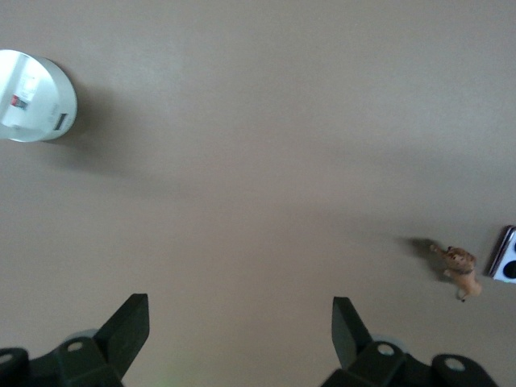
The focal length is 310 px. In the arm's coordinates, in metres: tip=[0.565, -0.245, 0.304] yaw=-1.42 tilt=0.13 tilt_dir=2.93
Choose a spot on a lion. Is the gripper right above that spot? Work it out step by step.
Lion: pixel (459, 267)
Spot straight below the gripper: (263, 195)
Error right in the image ≈ 0.258 m
Error up in the image ≈ -0.082 m
Image right, in the arm's axes = (cos(yaw), sin(yaw)) = (cos(-1.42), sin(-1.42)) = (0.150, -0.989)
Image up, in the arm's axes = (-sin(yaw), cos(yaw)) = (0.989, 0.150)
Move = error right × image right + error up × image up = 0.258 × (0.150, -0.989) + (-0.082) × (0.989, 0.150) = (-0.042, -0.267) m
Target = tip + move = (0.565, -0.245) + (-0.042, -0.267) = (0.523, -0.512) m
Distance to move = √((-0.042)² + (-0.267)²) = 0.270 m
Lined up (within 0.02 m)? 0.270 ≥ 0.02, so no
